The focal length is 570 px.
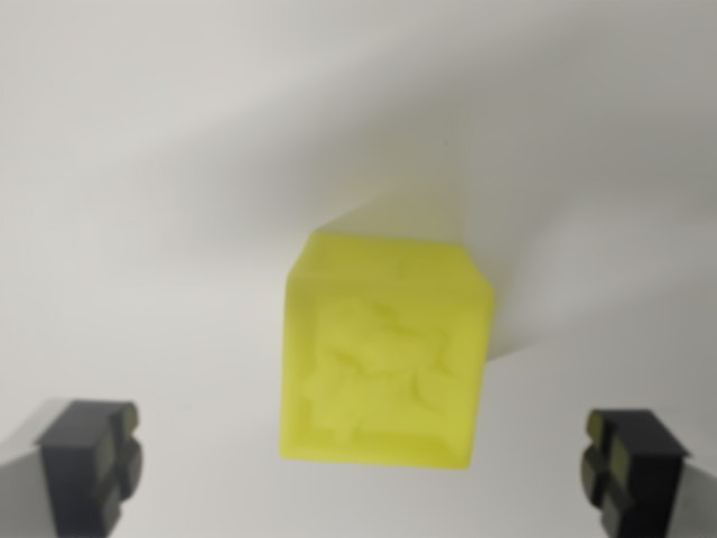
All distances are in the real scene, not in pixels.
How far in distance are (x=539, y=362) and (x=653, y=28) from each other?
0.380 ft

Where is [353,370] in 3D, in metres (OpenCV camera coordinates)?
(-0.004, 0.027, 0.153)

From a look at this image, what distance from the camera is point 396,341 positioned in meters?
0.15

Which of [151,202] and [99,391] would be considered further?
[99,391]

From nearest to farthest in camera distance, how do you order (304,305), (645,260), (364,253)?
1. (304,305)
2. (364,253)
3. (645,260)

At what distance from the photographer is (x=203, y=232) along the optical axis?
0.20 m

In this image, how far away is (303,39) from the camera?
17.7 centimetres

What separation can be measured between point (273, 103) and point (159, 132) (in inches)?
1.52

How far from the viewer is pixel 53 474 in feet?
0.29

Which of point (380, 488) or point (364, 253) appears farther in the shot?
point (380, 488)

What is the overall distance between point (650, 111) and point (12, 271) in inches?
8.70

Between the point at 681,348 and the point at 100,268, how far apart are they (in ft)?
0.69

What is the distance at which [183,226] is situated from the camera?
0.19 m

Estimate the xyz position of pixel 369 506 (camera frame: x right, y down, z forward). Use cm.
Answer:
(0.1, 9.3, 22.6)

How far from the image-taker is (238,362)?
0.685 feet

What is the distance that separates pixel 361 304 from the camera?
14.7 cm

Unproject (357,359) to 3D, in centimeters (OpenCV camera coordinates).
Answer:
(-0.2, 2.4, 15.2)

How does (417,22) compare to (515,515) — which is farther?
(515,515)

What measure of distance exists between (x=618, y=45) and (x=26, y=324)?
22.1 centimetres

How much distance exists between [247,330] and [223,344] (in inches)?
0.41

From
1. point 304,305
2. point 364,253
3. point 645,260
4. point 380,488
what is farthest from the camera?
point 380,488

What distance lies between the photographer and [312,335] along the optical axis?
0.15m

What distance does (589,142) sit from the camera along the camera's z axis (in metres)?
0.19
